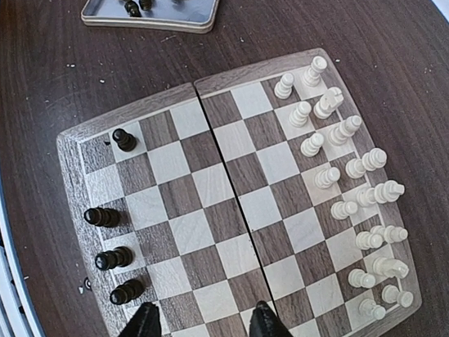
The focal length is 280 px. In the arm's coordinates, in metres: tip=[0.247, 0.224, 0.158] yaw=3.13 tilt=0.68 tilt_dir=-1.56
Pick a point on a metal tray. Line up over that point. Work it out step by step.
Metal tray: at (190, 14)
Where the gripper would land: (207, 273)
Error right in the picture: about -0.011 m
Error up in the picture: about 0.280 m
Picture right, in the arm's axes = (cos(yaw), sin(yaw)) = (cos(3.13), sin(3.13)) = (-1.000, 0.012)
Picture up, in the arm's axes = (-sin(yaw), cos(yaw)) = (-0.012, -1.000)
Move = error right * picture right + error up * picture up = -0.011 * (-1.000, 0.012) + 0.280 * (-0.012, -1.000) = (0.008, -0.280) m
New position = tip + move = (0.247, 0.224) + (0.008, -0.280) = (0.255, -0.056) m
Length of the move = sqrt(0.008^2 + (-0.280)^2) = 0.280 m
Lined up already (within 0.02 m)? 0.280 >= 0.02, so no
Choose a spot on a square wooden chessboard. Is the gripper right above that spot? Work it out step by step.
Square wooden chessboard: at (229, 228)
Where the gripper would land: (207, 273)
Error right in the picture: about 0.019 m
Error up in the picture: about 0.036 m
Picture right, in the arm's axes = (cos(yaw), sin(yaw)) = (cos(3.13), sin(3.13)) = (-1.000, 0.012)
Picture up, in the arm's axes = (-sin(yaw), cos(yaw)) = (-0.012, -1.000)
Move = error right * picture right + error up * picture up = 0.019 * (-1.000, 0.012) + 0.036 * (-0.012, -1.000) = (-0.019, -0.036) m
New position = tip + move = (0.247, 0.224) + (-0.019, -0.036) = (0.228, 0.188) m
Length of the move = sqrt((-0.019)^2 + (-0.036)^2) = 0.041 m
Lined up (within 0.02 m)? 0.041 >= 0.02, so no
